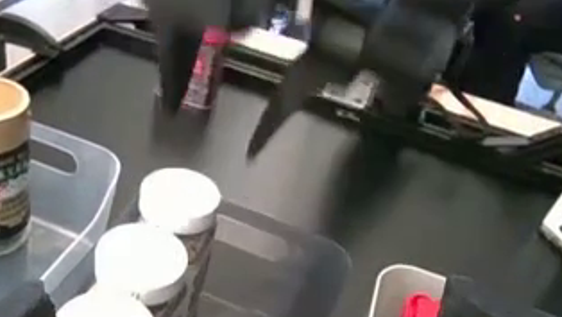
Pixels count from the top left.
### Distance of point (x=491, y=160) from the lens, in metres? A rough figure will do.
roughly 0.68 m

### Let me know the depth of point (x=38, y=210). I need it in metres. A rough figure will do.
roughly 0.41 m

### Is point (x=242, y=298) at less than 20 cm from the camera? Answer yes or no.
no

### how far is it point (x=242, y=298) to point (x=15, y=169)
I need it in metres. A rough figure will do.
roughly 0.18 m

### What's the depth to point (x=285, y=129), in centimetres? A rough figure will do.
roughly 64 cm

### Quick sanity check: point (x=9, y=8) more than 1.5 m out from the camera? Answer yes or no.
yes

